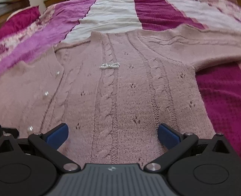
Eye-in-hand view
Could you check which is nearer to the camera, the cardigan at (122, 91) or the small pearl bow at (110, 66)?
the cardigan
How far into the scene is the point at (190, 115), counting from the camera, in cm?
approx. 14.1 centimetres
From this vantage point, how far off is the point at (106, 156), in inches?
approx. 5.1 inches
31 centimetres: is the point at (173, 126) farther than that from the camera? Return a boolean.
false
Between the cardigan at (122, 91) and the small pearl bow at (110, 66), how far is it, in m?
approx. 0.072 metres
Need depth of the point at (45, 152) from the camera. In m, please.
approx. 0.064 metres
